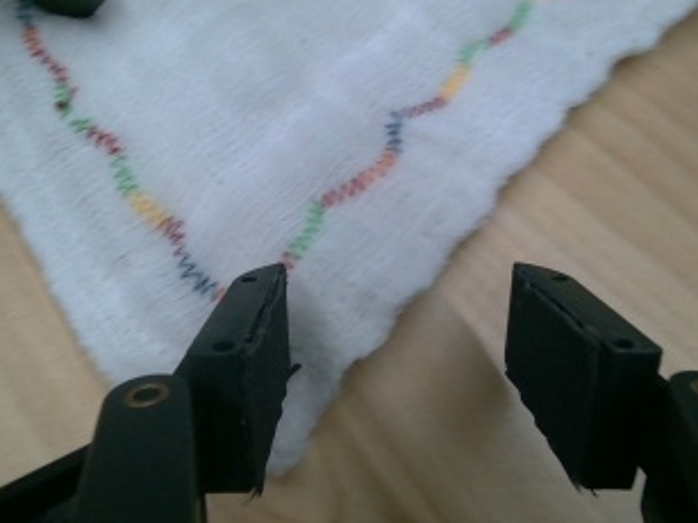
**Question:** Please tell me the depth of the cloth seen at (251, 185) as seen from the camera. Give it in centimeters. Round it.
**Answer:** The estimated depth of the cloth seen at (251, 185) from the camera is 13 cm.

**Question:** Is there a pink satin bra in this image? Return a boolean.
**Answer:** false

